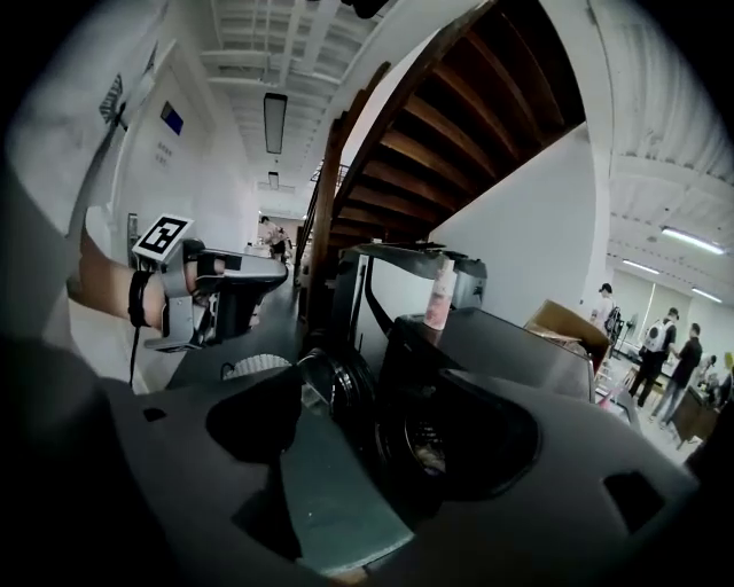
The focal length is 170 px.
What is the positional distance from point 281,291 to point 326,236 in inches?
80.76

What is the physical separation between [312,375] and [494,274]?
1.618 metres

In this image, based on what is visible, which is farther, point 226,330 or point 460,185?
point 460,185

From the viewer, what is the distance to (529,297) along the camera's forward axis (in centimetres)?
110.3

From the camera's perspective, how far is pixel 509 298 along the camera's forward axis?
4.065 ft

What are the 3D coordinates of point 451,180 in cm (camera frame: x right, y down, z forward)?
(71.0, -94.4, 125.5)

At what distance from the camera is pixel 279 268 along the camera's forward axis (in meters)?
0.218

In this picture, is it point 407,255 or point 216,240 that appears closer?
point 407,255

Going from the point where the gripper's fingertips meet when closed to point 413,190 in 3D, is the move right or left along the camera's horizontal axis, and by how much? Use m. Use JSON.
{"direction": "right", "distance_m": 0.397}

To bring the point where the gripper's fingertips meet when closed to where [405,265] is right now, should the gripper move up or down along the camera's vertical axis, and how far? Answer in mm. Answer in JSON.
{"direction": "up", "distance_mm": 165}

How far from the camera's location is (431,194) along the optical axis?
4.775 ft

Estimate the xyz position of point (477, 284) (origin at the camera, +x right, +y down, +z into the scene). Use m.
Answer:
(0.887, -0.043, 1.268)

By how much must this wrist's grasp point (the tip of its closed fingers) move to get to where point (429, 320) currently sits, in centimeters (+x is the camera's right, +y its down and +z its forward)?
(19.7, 4.1, 41.0)

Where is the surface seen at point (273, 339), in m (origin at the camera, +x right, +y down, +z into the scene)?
(-1.013, 0.531, 1.665)

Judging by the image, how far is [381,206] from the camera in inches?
60.63

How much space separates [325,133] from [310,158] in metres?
0.904

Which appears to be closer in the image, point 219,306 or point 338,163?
point 219,306

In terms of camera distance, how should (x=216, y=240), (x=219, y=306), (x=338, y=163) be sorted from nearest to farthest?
(x=219, y=306) < (x=338, y=163) < (x=216, y=240)

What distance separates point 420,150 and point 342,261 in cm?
100.6

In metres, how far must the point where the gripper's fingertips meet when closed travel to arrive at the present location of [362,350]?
0.871

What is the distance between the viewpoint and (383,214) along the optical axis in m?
1.775

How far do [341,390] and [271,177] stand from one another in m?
3.783

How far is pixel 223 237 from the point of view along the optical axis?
1.943 m

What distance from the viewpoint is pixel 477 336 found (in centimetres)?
48.9

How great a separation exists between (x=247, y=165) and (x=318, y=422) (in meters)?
3.997

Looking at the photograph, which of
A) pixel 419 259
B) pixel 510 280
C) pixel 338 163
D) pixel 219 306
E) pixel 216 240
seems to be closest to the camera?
pixel 219 306

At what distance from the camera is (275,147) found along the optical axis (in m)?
1.637
